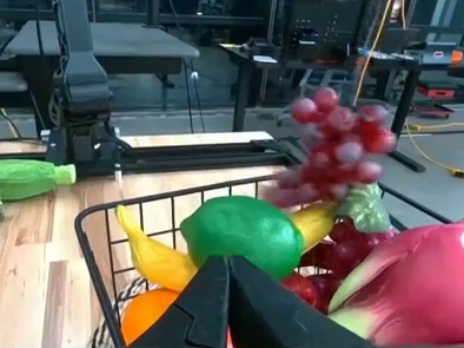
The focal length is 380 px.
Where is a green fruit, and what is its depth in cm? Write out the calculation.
Location: (238, 227)
Edges: (180, 224), (302, 244)
Apparent span = sqrt((302 - 180)^2 + (244 - 224)^2) = 124 px
Actual span ≈ 8.6 cm
Distance = focal length * actual span / apparent span = 380 * 8.6 / 124 = 26.4 cm
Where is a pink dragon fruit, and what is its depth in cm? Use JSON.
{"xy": [448, 287], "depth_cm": 21.6}
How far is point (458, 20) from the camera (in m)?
3.659
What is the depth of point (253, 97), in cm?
353.2
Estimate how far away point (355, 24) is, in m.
2.144
